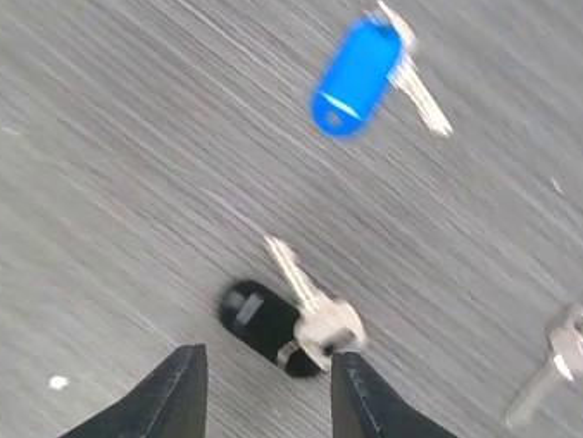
remaining stroke from the gripper tips to the small metal key seen at column 582, row 342: 6.9 centimeters
fingers to the blue-headed key seen at column 349, row 95 forward along the approach axis: 13.9 centimeters
required lateral move for the blue-headed key seen at column 349, row 95: right
the small metal key seen at column 582, row 342 side-to-side offset from the jaws: right by 11.9 centimeters
